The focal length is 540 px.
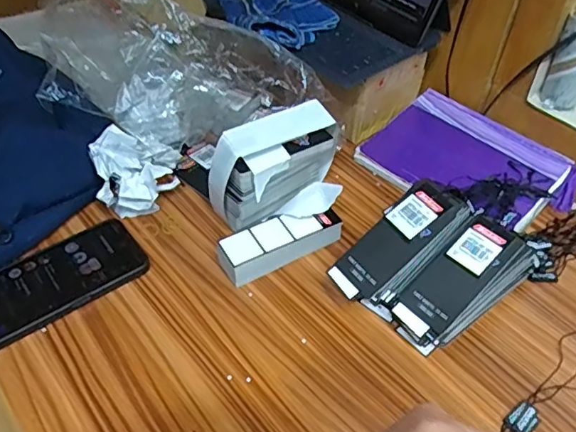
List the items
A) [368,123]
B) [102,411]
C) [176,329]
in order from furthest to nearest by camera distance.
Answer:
1. [368,123]
2. [176,329]
3. [102,411]

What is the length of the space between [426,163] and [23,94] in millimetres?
458

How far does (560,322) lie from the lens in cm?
49.9

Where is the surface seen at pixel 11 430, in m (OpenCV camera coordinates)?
(-0.215, 0.167, 0.420)

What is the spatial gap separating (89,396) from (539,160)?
0.530 meters

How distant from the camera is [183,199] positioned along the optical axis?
1.957ft

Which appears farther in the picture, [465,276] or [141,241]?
[141,241]

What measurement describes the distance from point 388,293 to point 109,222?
0.954 feet

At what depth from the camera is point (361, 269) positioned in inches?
19.12

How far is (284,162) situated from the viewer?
0.531 meters

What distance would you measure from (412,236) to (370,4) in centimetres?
32.9

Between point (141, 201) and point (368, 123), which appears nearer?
point (141, 201)

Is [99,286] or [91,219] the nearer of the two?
[99,286]

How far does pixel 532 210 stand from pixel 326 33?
12.31 inches

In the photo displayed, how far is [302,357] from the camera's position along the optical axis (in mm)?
467

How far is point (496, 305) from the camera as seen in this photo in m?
0.511

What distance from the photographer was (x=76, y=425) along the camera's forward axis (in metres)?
0.424

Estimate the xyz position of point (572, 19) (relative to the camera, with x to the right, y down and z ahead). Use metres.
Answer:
(0.300, -0.207, 0.566)

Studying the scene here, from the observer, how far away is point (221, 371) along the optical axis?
0.451 m

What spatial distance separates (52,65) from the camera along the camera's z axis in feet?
1.914

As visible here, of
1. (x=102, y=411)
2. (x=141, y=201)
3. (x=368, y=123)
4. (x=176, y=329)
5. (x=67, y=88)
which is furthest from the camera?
(x=368, y=123)

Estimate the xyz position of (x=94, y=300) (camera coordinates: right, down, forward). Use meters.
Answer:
(-0.179, 0.079, 0.500)

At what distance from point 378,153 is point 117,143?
30.4 centimetres
